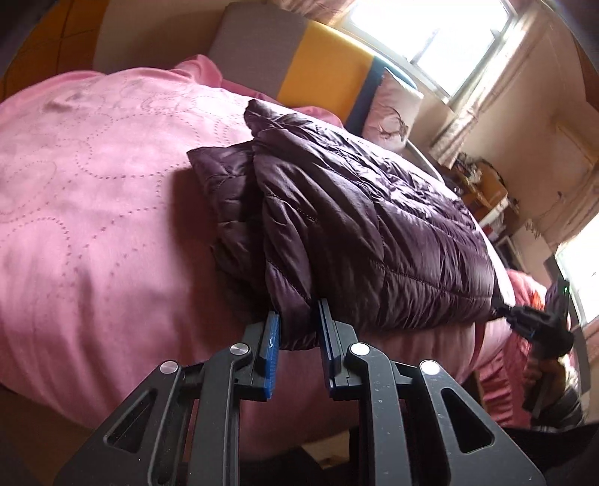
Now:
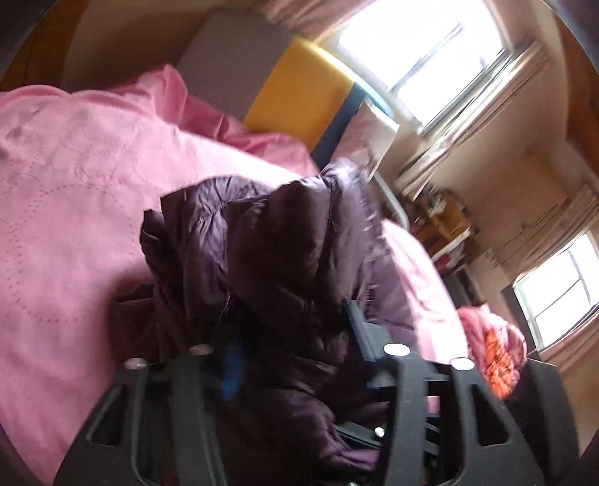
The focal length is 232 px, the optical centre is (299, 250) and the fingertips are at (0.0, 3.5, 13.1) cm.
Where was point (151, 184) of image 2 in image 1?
[211, 113]
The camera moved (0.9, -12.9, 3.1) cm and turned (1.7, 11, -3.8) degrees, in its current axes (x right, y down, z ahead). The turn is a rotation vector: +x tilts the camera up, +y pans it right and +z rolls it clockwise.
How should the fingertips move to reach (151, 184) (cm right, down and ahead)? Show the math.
Same point in image 1: (211, 113)
Lens distortion: too large to triangulate
Estimated depth ~ 23.7 cm
Right of the camera ~ -18.5 cm
Down from the camera ~ -8.2 cm
From the fingertips = (right, down, depth) - fingertips = (-18.5, -8.2, 23.7) - (0.0, 3.5, 13.1) = (-18.5, -11.7, 10.6) cm
Would closing now pinch that exact spot? no
